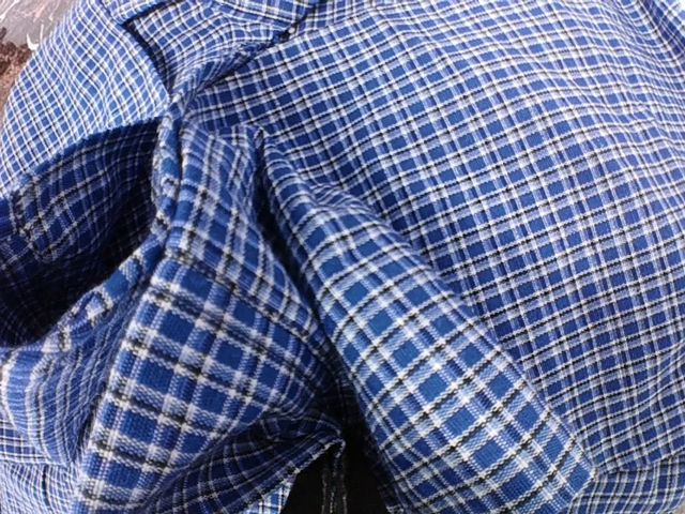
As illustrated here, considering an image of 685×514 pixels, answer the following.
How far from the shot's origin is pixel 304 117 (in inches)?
4.64

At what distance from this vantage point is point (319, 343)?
0.084 meters

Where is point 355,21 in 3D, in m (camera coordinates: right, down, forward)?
(0.008, -0.087, 0.116)

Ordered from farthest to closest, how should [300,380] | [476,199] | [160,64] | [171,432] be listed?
[160,64]
[476,199]
[300,380]
[171,432]

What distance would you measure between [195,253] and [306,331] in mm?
31

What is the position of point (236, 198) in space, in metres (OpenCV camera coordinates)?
(-0.021, -0.013, 0.077)

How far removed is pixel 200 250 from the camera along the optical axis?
0.064 metres

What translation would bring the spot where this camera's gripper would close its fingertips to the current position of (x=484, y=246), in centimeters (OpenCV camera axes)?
(4.3, -5.5, 0.5)

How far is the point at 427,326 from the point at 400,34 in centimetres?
10.1

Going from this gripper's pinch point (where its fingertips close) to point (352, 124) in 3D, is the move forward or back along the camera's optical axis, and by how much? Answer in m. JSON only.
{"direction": "forward", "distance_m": 0.020}

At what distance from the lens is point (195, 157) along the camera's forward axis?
0.238 feet

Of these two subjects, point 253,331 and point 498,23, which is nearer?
point 253,331

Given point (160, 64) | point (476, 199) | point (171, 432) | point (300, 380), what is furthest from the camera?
point (160, 64)

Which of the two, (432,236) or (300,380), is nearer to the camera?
(300,380)

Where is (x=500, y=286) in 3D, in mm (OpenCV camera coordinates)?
(48, 8, 97)

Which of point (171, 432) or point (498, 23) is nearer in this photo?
point (171, 432)

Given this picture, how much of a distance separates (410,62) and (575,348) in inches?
4.13

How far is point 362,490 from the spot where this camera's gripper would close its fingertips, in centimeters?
3.1

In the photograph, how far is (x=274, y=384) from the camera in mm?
74

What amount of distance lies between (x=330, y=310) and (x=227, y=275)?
2.4 cm

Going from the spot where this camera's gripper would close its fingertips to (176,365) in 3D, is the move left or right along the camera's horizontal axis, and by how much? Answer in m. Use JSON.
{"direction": "left", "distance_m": 0.028}

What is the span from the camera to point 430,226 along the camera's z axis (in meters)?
0.104

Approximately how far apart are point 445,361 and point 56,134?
0.623 ft

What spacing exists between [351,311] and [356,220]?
0.073ft

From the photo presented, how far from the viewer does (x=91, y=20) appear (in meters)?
0.131

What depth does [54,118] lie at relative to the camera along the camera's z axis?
138 millimetres

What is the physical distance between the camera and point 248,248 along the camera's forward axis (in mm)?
74
